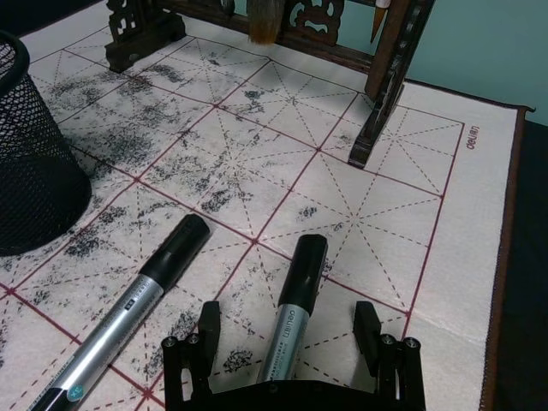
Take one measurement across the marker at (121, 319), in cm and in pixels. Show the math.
Real size ≈ 1.5 cm
Edges: (110, 310), (134, 329)
Size in the image = sqrt((134 - 110)^2 + (329 - 310)^2) = 31 px
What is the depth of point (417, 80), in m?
0.339
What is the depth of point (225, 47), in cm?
36.4
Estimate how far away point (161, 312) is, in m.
0.184
